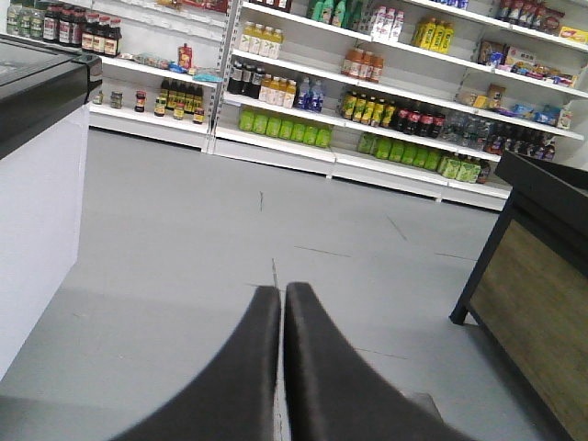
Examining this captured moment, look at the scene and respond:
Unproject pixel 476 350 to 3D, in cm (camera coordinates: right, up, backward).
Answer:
(75.6, -58.3, -179.8)

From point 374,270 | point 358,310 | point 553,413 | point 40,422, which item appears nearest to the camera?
point 40,422

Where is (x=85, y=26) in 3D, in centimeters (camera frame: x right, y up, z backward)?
(-124.8, 111.2, -289.0)

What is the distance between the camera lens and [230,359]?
0.303 ft

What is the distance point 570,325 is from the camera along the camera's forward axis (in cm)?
139.1

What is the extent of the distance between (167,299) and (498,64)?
9.601 ft

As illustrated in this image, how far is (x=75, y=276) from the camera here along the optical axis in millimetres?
1595

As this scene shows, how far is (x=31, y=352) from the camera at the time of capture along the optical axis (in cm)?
125.0

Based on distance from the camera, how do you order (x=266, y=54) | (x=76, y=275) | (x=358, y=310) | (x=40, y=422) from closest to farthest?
(x=40, y=422)
(x=76, y=275)
(x=358, y=310)
(x=266, y=54)

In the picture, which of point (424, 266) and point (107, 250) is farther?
point (424, 266)

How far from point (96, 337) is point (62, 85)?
855 millimetres

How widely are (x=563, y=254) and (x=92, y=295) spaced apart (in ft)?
5.052

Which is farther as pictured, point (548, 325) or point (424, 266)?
point (424, 266)

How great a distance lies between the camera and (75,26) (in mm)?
2913

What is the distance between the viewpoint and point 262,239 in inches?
86.71

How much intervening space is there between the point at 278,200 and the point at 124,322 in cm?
140.4

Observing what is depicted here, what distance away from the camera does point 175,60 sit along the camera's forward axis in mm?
3301

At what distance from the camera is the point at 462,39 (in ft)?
11.204

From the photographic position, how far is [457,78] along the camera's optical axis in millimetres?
3530

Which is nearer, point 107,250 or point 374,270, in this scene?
point 107,250

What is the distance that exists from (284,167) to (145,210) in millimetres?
1339

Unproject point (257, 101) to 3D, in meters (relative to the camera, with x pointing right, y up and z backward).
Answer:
(-0.180, 0.699, -3.159)

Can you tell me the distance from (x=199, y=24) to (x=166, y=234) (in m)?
1.836
